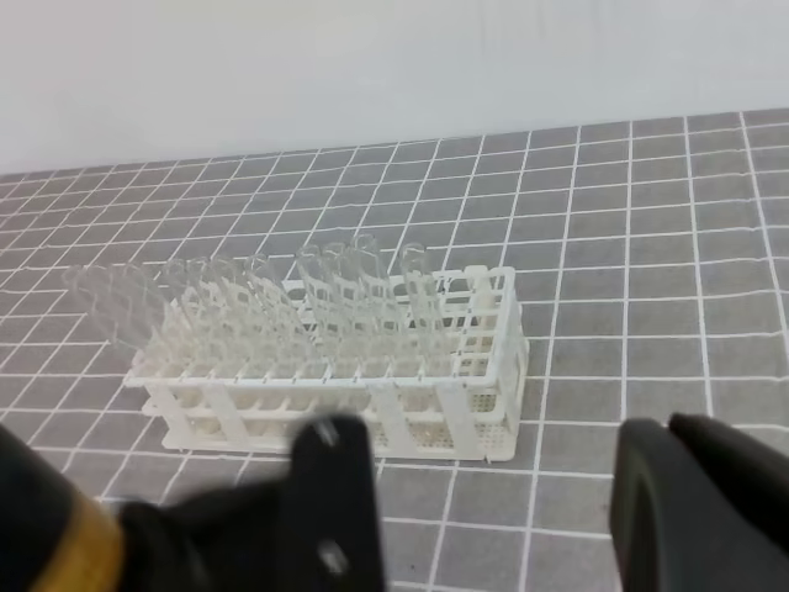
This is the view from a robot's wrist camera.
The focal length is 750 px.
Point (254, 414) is 3.4 cm above the tabletop.
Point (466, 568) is 0.0 cm above the tabletop.
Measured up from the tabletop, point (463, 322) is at 5.5 cm.
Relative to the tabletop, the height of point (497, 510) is 0.0 cm.
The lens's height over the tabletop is 35.3 cm.
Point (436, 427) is 2.6 cm above the tabletop.
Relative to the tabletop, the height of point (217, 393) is 5.6 cm.
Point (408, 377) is 6.6 cm above the tabletop.
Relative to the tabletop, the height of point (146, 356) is 6.9 cm.
